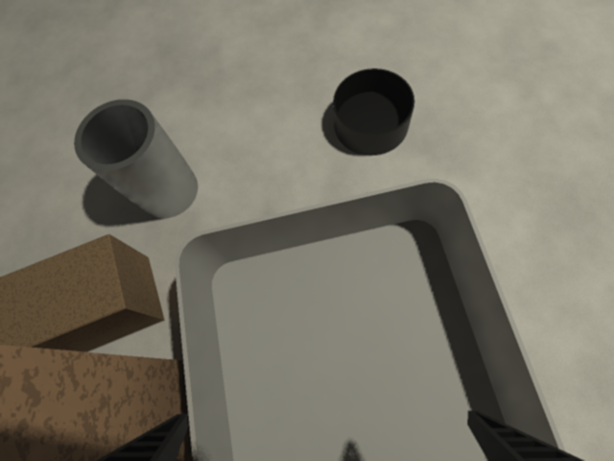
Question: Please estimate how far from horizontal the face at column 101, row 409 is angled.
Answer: ~90°.

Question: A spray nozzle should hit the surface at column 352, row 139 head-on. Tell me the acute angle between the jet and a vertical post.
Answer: ~90°.

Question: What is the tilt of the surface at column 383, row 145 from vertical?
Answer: ~0°.

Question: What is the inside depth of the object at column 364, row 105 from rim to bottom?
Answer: ~25 mm.

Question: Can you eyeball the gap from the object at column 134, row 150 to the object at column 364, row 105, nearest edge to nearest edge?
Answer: ~114 mm.

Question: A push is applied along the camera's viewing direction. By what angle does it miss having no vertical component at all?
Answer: ~69°.

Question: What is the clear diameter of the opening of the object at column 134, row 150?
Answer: ~42 mm.

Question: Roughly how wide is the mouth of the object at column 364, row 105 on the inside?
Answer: ~56 mm.

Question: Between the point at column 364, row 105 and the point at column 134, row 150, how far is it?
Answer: ~179 mm.

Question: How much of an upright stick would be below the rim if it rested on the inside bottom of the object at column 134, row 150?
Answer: ~76 mm.

